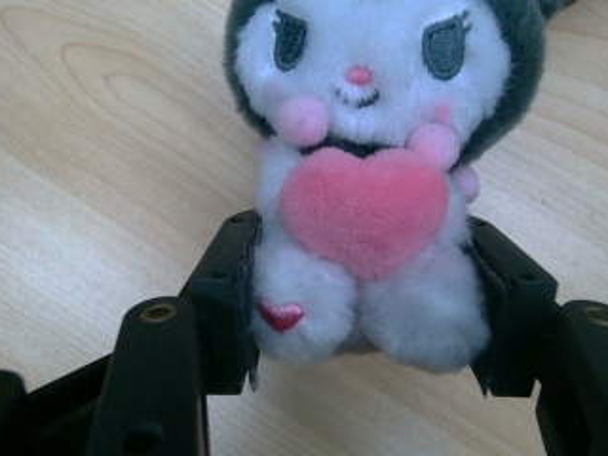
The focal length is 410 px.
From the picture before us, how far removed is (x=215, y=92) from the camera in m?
0.17

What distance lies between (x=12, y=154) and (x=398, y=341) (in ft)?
0.54

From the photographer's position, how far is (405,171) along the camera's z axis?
6.9 cm

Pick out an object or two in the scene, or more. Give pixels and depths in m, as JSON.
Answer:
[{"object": "plush toy", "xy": [365, 143], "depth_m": 0.074}]

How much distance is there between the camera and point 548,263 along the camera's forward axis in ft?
0.52

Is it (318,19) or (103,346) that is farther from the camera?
(103,346)

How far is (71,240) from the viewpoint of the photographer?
0.16 meters

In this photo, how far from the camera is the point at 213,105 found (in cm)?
16.6

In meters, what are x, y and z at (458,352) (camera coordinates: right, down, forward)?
(0.027, 0.022, 0.071)

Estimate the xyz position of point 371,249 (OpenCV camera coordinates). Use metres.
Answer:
(0.011, 0.004, 0.069)

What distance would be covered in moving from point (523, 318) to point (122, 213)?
0.14 m

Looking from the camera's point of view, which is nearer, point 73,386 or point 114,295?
point 73,386

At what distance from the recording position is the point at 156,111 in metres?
0.17

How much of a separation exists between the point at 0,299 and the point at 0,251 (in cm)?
1.8

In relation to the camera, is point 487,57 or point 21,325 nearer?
point 487,57

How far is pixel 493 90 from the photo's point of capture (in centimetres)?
7.1

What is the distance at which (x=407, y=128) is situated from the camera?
72 millimetres
